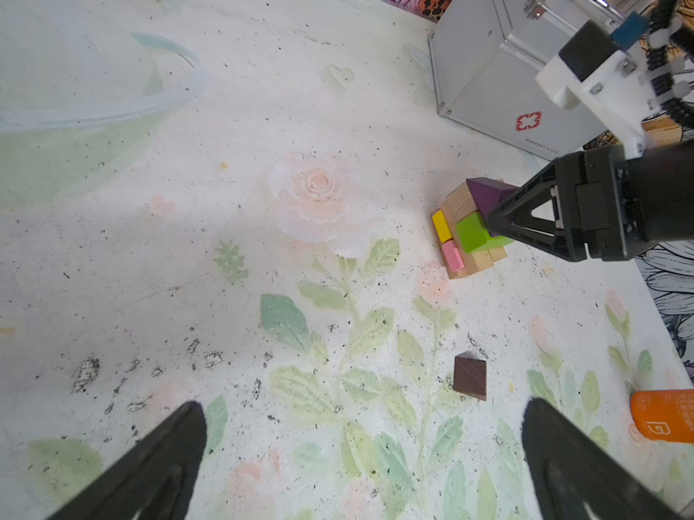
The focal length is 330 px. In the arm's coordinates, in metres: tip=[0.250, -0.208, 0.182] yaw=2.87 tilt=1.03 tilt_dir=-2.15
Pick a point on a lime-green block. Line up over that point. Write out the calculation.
Lime-green block: at (477, 240)
Going straight down, the gripper lands at: (254, 423)
Error right in the picture ~ 0.169 m
Error up in the picture ~ 0.141 m
Picture right, in the arm's axes = (cos(yaw), sin(yaw)) = (cos(2.87), sin(2.87)) = (-0.963, 0.268)
Picture up, in the arm's axes = (-sin(yaw), cos(yaw)) = (-0.268, -0.963)
Move = error right * picture right + error up * picture up = 0.169 * (-0.963, 0.268) + 0.141 * (-0.268, -0.963) = (-0.201, -0.090) m
Goal = tip + move = (0.250, -0.208) + (-0.201, -0.090) = (0.049, -0.298) m
Length of the move = sqrt((-0.201)**2 + (-0.090)**2) = 0.220 m
Lined up to begin with (within 0.02 m)? 0.220 >= 0.02, so no
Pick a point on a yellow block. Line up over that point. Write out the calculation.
Yellow block: at (444, 234)
Going straight down, the gripper lands at: (254, 423)
Error right in the picture ~ 0.166 m
Error up in the picture ~ 0.165 m
Picture right, in the arm's axes = (cos(yaw), sin(yaw)) = (cos(2.87), sin(2.87)) = (-0.963, 0.268)
Picture up, in the arm's axes = (-sin(yaw), cos(yaw)) = (-0.268, -0.963)
Move = error right * picture right + error up * picture up = 0.166 * (-0.963, 0.268) + 0.165 * (-0.268, -0.963) = (-0.204, -0.114) m
Goal = tip + move = (0.250, -0.208) + (-0.204, -0.114) = (0.046, -0.322) m
Length of the move = sqrt((-0.204)**2 + (-0.114)**2) = 0.234 m
Lined up to begin with (within 0.02 m)? 0.234 >= 0.02, so no
